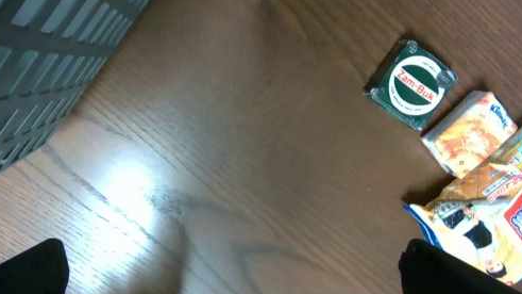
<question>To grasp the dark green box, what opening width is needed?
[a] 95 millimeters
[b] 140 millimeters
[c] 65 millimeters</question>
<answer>[c]</answer>
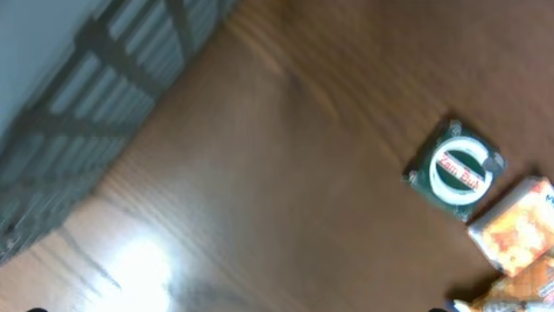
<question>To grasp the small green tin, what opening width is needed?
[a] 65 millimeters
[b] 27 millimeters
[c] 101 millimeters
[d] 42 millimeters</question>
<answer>[a]</answer>
